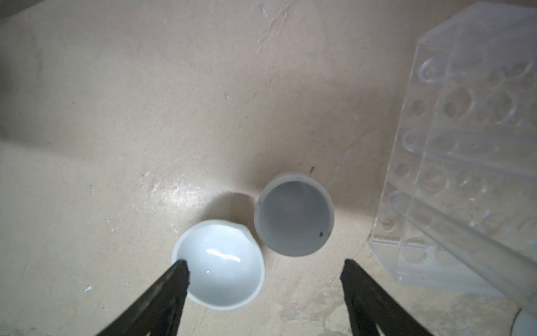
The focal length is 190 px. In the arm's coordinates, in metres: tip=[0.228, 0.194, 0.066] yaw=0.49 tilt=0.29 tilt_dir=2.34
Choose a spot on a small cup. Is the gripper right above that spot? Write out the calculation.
Small cup: pixel (293, 214)
Spot straight below the gripper: (265, 253)
Gap right in the picture ~ 0.017 m
Gap up in the picture ~ 0.013 m
Picture right, in the arm's axes = (cos(yaw), sin(yaw)) = (cos(0.49), sin(0.49)) = (0.882, 0.471)
Picture up, in the arm's axes = (-sin(yaw), cos(yaw)) = (-0.471, 0.882)
Move = gap right * picture right + gap up * picture up = 0.017 * (0.882, 0.471) + 0.013 * (-0.471, 0.882) = (0.009, 0.019) m
New position = tip + move = (0.228, 0.194) + (0.009, 0.019) = (0.237, 0.213) m
Distance to move = sqrt(0.009**2 + 0.019**2) = 0.021 m
Lined up (within 0.02 m)? 0.021 >= 0.02, so no
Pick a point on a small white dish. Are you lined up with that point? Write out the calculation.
Small white dish: pixel (219, 249)
Spot straight below the gripper: (265, 253)
Gap right in the picture ~ -0.037 m
Gap up in the picture ~ -0.016 m, after correcting for the viewing angle (in raw pixels, the point is above the landing spot)
Picture right, in the arm's axes = (cos(yaw), sin(yaw)) = (cos(0.49), sin(0.49)) = (0.882, 0.471)
Picture up, in the arm's axes = (-sin(yaw), cos(yaw)) = (-0.471, 0.882)
Move = gap right * picture right + gap up * picture up = -0.037 * (0.882, 0.471) + (-0.016) * (-0.471, 0.882) = (-0.025, -0.032) m
New position = tip + move = (0.228, 0.194) + (-0.025, -0.032) = (0.203, 0.162) m
Distance to move = sqrt((-0.025)**2 + (-0.032)**2) = 0.041 m
Lined up (within 0.02 m)? 0.041 >= 0.02, so no
